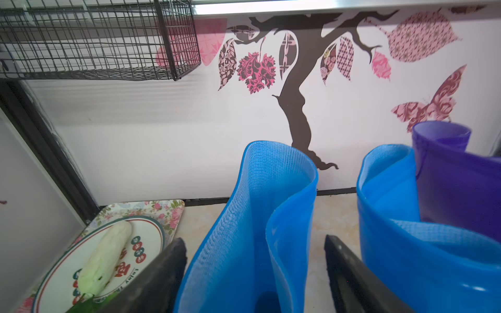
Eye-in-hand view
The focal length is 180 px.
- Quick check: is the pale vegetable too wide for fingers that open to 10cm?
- no
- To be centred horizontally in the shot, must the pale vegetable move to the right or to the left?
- right
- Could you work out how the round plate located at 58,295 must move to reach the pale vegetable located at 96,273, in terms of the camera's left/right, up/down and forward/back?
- right 5.8cm, up 3.0cm and forward 0.5cm
